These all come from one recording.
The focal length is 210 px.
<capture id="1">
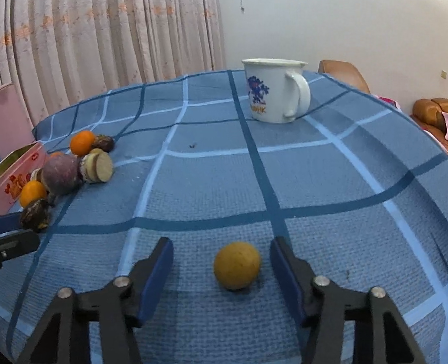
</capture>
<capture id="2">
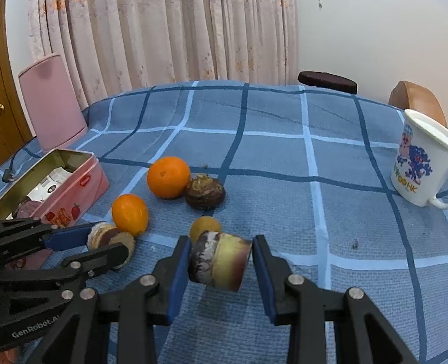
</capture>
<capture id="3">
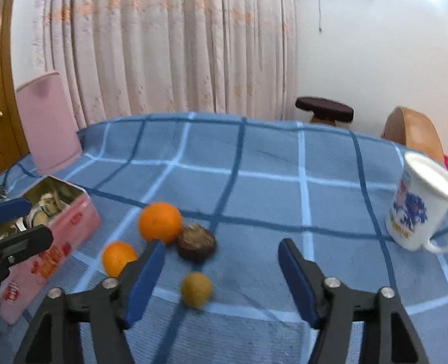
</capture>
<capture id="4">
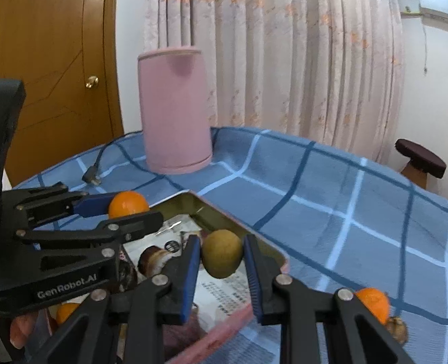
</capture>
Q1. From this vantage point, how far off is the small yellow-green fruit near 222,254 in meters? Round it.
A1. Approximately 0.11 m

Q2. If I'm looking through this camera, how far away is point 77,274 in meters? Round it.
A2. Approximately 0.07 m

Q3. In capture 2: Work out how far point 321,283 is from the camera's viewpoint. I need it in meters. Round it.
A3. Approximately 0.12 m

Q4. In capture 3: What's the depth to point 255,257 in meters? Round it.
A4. Approximately 0.19 m

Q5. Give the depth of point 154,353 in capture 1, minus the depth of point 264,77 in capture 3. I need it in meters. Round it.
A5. -1.79 m

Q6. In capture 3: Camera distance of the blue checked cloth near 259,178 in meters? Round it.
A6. Approximately 0.30 m

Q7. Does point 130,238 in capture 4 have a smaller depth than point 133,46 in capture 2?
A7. Yep

